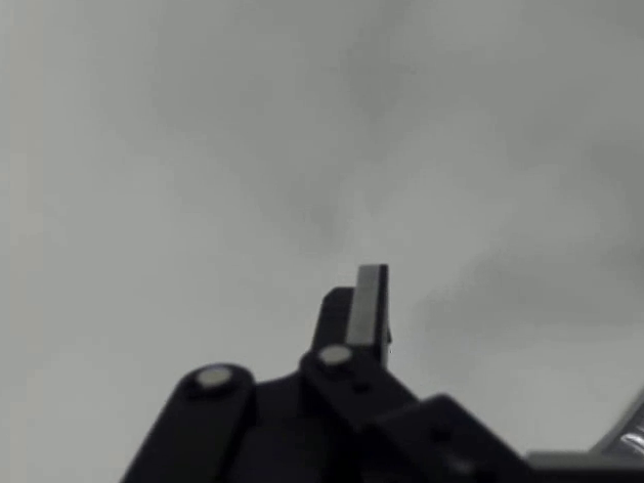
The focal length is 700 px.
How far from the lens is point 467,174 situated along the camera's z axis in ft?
0.543

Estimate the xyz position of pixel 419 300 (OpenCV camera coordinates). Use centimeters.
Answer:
(2.5, 1.5, 18.0)

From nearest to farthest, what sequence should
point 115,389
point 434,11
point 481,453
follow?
point 481,453
point 434,11
point 115,389

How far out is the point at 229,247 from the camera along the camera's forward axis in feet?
0.620

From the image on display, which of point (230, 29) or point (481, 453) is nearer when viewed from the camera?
point (481, 453)

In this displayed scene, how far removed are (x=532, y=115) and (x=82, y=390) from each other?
0.496ft

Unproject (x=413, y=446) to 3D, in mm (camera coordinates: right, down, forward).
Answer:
(12, 26, 90)

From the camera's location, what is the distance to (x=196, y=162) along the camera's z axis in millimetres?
183

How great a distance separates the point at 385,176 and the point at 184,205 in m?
0.054

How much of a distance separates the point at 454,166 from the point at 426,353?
0.051 m

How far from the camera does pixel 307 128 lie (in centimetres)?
17.2

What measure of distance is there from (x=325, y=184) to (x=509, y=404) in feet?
0.249

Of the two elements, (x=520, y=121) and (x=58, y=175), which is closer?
(x=520, y=121)

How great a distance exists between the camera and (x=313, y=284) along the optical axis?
0.611 ft

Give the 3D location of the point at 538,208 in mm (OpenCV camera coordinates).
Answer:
(52, -8, 164)

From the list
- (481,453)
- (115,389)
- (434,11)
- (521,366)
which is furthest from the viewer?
(115,389)

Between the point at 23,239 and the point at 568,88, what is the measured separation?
0.151 metres

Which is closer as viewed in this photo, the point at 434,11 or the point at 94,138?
the point at 434,11

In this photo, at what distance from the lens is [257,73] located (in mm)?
171

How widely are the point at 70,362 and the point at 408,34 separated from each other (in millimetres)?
136

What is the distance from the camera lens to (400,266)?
178mm

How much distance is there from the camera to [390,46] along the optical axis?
0.526 ft

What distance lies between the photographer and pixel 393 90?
164 millimetres
